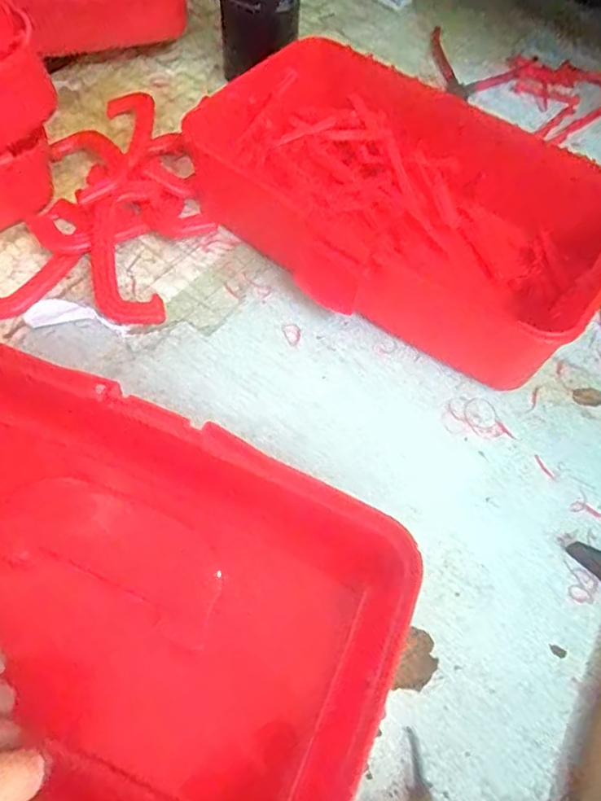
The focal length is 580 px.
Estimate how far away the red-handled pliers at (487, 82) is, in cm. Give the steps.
Edges: (429, 36), (518, 77)
True size across the line of sight ~ 11.3 cm
Size in pixels = sqrt((518 - 429)**2 + (77 - 36)**2) = 98 px
Distance = focal length * true size / size in pixels = 580 * 11.3 / 98 = 66.9 cm
